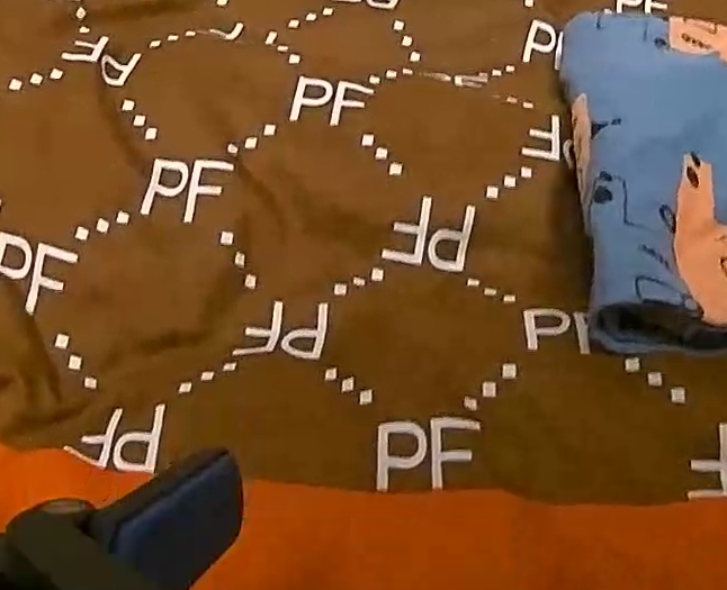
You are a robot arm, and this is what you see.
What's the z-distance of pixel 683,501 from the camera? About 230 mm
Compute the depth of pixel 339,392 in camera coordinates. About 272 mm
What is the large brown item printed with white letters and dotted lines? A piece of patterned fabric
Could you estimate how far the bedspread located at 187,106 is from the camera? About 330 mm
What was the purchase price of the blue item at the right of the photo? The photo does not show its price.
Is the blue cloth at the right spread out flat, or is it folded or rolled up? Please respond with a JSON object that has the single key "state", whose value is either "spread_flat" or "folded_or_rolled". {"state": "folded_or_rolled"}
Can you estimate how far pixel 160,48 is from the bedspread located at 187,106? About 40 mm
